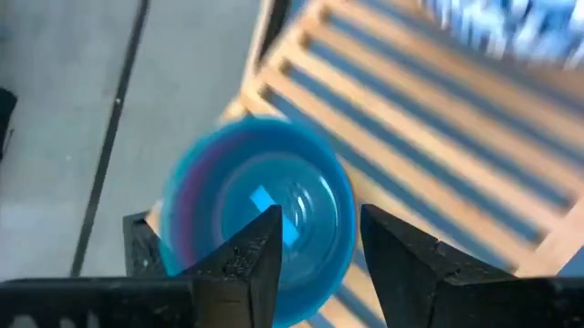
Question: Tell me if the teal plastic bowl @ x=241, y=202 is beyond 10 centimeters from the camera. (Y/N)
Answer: Y

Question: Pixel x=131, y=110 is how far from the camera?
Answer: 179.8 centimeters

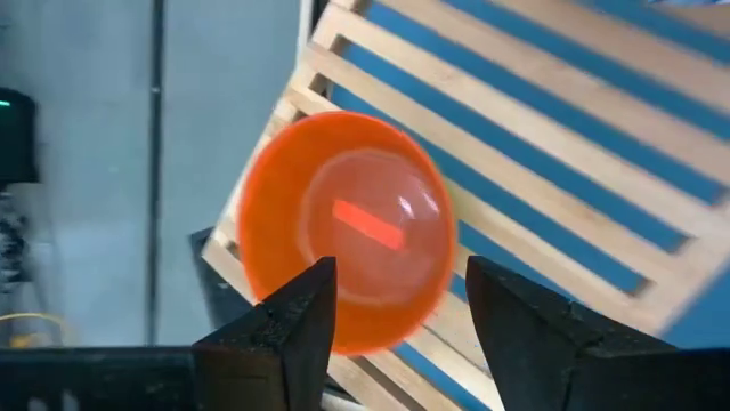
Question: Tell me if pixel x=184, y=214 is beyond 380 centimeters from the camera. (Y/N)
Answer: N

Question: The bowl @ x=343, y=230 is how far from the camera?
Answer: 22.3 centimeters

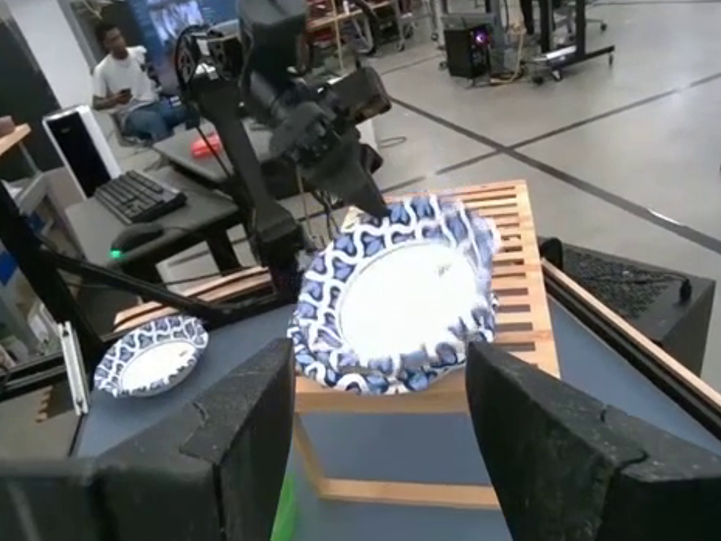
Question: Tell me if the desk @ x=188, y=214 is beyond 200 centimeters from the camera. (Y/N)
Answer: N

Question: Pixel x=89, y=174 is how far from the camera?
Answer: 184.2 centimeters

